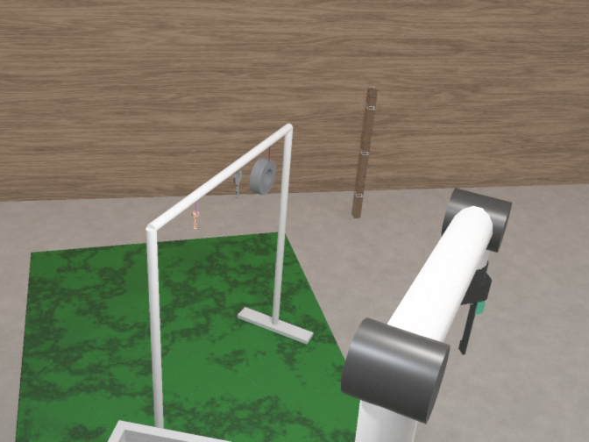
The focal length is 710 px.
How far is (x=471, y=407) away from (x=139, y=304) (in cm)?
136.1

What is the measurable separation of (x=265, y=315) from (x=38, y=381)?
0.456 metres

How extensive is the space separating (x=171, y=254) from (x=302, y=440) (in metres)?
0.617

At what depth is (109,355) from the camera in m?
1.351

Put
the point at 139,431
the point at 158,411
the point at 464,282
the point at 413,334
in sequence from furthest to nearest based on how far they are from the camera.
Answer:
1. the point at 158,411
2. the point at 139,431
3. the point at 464,282
4. the point at 413,334

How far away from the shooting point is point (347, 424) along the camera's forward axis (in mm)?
1246

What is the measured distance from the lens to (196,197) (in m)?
0.990

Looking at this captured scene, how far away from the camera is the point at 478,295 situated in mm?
1088

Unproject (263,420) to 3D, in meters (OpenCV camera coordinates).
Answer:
(-0.054, 0.349, 1.239)

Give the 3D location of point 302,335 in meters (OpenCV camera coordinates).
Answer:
(0.017, 0.230, 1.423)

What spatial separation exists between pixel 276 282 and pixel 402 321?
0.718 m

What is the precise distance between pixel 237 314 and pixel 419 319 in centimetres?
81.9

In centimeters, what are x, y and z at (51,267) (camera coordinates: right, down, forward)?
(-54.4, 10.3, 158.2)

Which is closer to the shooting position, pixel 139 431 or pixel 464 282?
pixel 464 282

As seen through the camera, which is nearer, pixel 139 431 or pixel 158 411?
pixel 139 431

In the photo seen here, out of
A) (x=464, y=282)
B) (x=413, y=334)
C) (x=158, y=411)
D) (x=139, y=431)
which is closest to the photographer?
(x=413, y=334)

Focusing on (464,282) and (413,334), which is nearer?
(413,334)

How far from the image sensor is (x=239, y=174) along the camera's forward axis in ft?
3.603

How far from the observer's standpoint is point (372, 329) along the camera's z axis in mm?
650

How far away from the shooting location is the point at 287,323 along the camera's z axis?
1.453 meters

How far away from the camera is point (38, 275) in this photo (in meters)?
1.551

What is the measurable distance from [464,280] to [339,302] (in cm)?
203.4

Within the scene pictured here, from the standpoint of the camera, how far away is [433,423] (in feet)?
7.578
